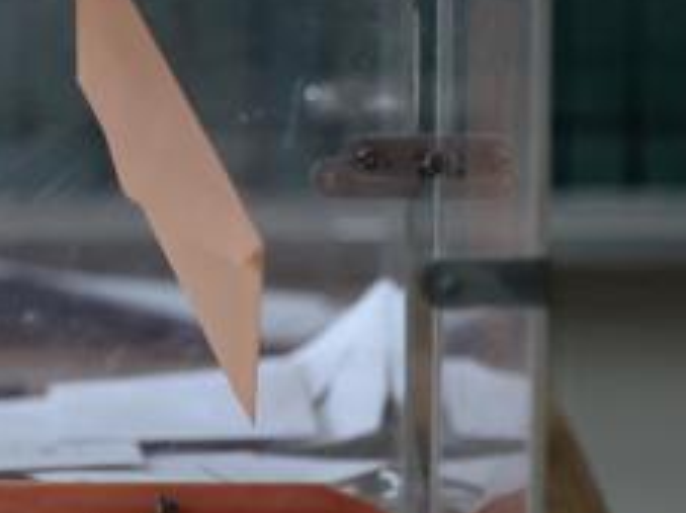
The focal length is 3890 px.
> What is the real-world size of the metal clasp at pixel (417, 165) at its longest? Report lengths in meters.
That's around 0.090 meters.
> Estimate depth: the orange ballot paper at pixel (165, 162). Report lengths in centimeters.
Depth: 164.2 centimeters.
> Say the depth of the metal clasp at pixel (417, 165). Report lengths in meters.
The camera is 1.759 meters from the metal clasp at pixel (417, 165).
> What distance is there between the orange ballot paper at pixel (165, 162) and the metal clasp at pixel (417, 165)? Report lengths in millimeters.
I'd say 168 millimeters.
